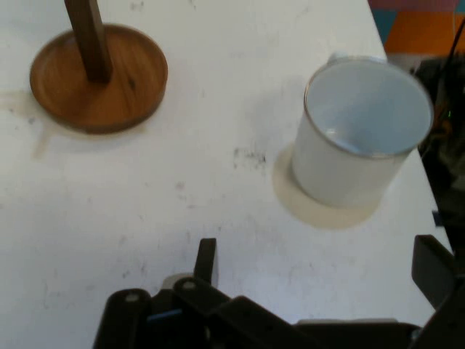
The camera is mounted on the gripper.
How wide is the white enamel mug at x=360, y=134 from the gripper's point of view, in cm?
Best guess: 9.1 centimetres.

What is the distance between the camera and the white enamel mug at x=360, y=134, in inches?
The white enamel mug at x=360, y=134 sits about 18.1 inches away.

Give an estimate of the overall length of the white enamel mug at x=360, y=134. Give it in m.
Approximately 0.139 metres.

